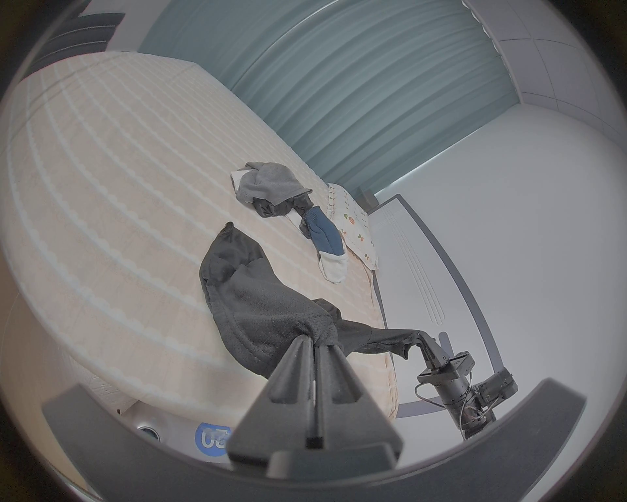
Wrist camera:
The z-distance from the camera to the spot at <185, 238> is eleven inches.
The spot at <169, 256> is at a depth of ten inches.
The front-to-back separation from the spot at <255, 226> back to the spot at <329, 128> is thirty-three inches.
Between the spot at <283, 123> and the spot at <367, 273>, the nearer to the camera turns out to be the spot at <367, 273>.
From where the picture was taken, the spot at <430, 182> is about forty-six inches away.
